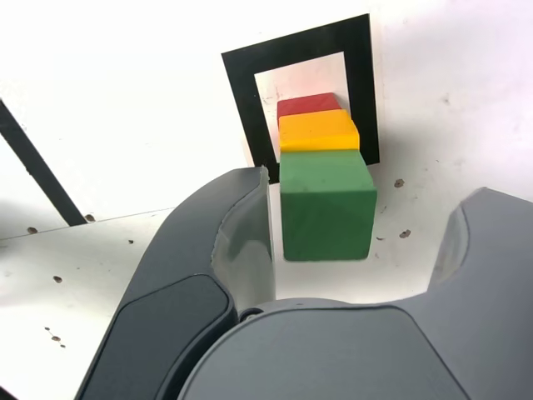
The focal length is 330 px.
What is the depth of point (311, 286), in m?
0.337
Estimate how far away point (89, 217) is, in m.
0.300
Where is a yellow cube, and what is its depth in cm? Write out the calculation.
Pixel: (321, 131)
Endpoints: (280, 132), (356, 129)
Size in the image = sqrt((356 - 280)**2 + (132 - 129)**2) = 76 px
Real size ~ 4.0 cm
Distance = focal length * real size / size in the image = 330 * 4.0 / 76 = 17.4 cm
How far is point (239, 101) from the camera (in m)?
0.235
